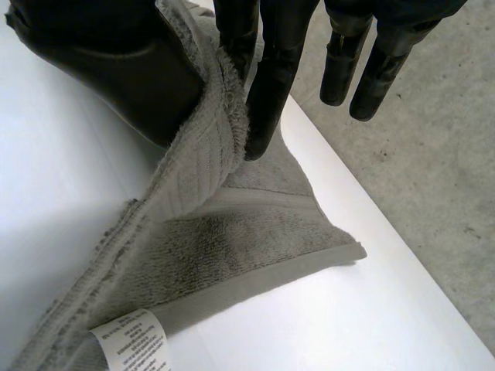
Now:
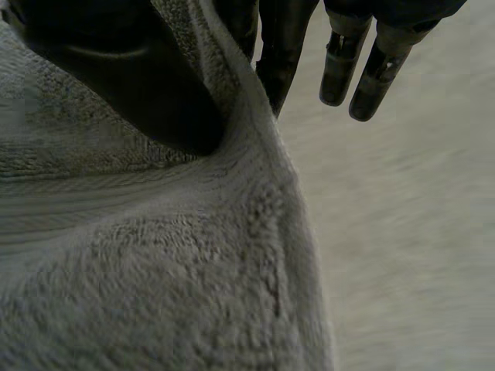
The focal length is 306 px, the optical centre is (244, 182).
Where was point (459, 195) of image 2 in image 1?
out of view
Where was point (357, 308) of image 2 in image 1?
out of view
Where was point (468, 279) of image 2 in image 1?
out of view
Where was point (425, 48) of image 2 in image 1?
out of view
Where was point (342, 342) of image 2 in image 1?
out of view
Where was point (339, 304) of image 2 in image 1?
out of view
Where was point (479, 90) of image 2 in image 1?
out of view
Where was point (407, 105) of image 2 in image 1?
out of view
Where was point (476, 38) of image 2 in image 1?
out of view
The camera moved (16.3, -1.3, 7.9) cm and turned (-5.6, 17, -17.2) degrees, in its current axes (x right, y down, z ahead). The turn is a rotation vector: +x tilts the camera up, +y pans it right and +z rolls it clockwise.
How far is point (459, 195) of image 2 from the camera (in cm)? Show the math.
In image 1: out of view, so can't triangulate
Depth by eye ≈ 47.0 cm
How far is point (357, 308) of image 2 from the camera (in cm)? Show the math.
In image 1: out of view, so can't triangulate
Depth by eye ≈ 52.7 cm
